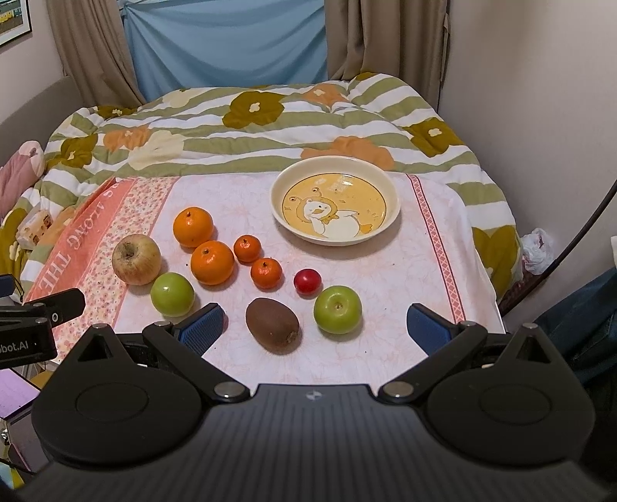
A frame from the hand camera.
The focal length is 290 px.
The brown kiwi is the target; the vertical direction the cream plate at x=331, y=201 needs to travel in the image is down.
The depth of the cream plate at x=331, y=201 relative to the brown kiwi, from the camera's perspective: farther.
